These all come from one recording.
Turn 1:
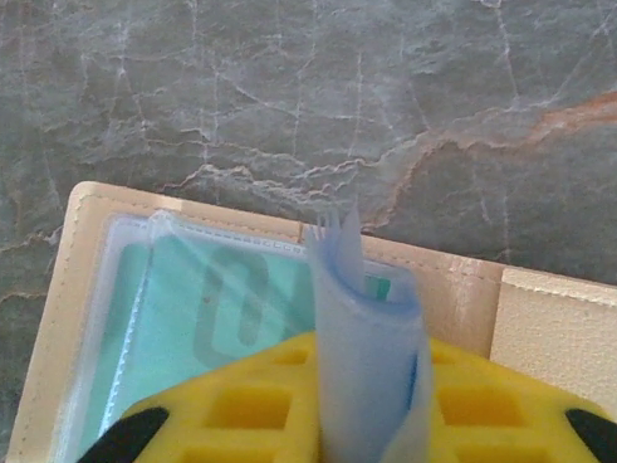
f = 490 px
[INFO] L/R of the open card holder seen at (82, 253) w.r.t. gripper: left
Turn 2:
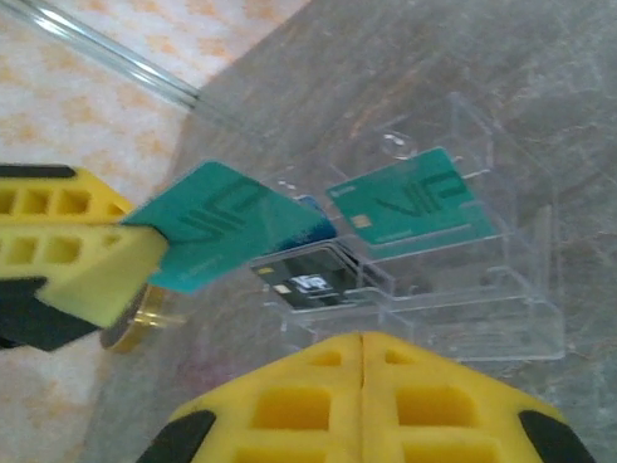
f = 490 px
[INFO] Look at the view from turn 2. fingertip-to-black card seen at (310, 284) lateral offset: 4 cm left
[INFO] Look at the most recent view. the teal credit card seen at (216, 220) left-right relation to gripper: left
